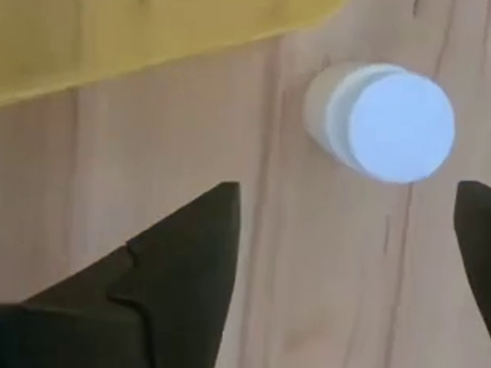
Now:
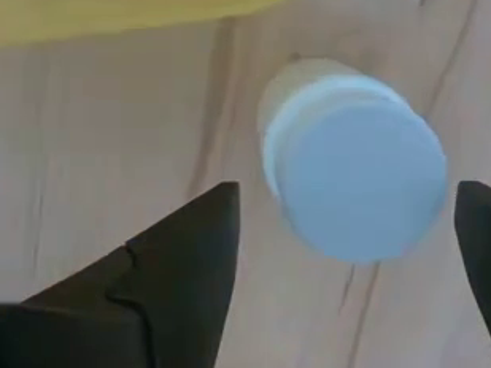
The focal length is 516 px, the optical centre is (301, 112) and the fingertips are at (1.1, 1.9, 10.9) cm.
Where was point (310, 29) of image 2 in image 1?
[335, 42]
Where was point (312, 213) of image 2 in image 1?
[373, 153]
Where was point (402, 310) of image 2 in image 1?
[432, 250]
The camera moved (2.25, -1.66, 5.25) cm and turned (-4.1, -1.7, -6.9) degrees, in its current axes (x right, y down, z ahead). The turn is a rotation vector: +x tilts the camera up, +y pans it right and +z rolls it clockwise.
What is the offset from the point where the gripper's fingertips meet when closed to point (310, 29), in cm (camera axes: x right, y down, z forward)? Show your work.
In image 1: (335, 42)
Lens distortion: small
Without the rotation = (335, 42) rotated by (4.1, 1.7, 6.9) degrees = (361, 9)
Disparity in x = 361 − 310 = 51 px
Pixels from centre = 361 − 301 = 60 px
Depth = (focal length × move right − pixels from centre × move ahead) / disparity = (516 × 2.25 − 60 × 5.25) / 51 = (1161 − 315) / 51 = 846 / 51 = 16.6 cm
Right of the camera = (x − centre x) × depth / focal length = (310 − 301) × 16.6 / 516 = 0.3 cm
Down from the camera = (y − centre y) × depth / focal length = (29 − 112) × 16.6 / 516 = -2.7 cm
Offset = (right, down, depth) − fingertips = (0.3, -2.7, 16.6) − (1.1, 1.9, 10.9) = (-0.8, -4.6, 5.7) cm
Between the fingers? no
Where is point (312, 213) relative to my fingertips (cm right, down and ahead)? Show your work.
In image 1: (373, 153)
Lens distortion: small
Without the rotation = (373, 153) rotated by (4.1, 1.7, 6.9) degrees = (385, 125)
Disparity in y = 125 − 213 = -88 px
Pixels from centre = 125 − 112 = 13 px
Depth = (focal length × move down − pixels from centre × move ahead) / disparity = (516 × (-1.66) − 13 × 5.25) / (-88) = (-856.56 − 68.25) / (-88) = -924.81 / (-88) = 10.5 cm
Right of the camera = (x − centre x) × depth / focal length = (312 − 301) × 10.5 / 516 = 0.2 cm
Down from the camera = (y − centre y) × depth / focal length = (213 − 112) × 10.5 / 516 = 2.1 cm
Offset = (right, down, depth) − fingertips = (0.2, 2.1, 10.5) − (1.1, 1.9, 10.9) = (-0.9, 0.2, -0.4) cm
Between the fingers? yes
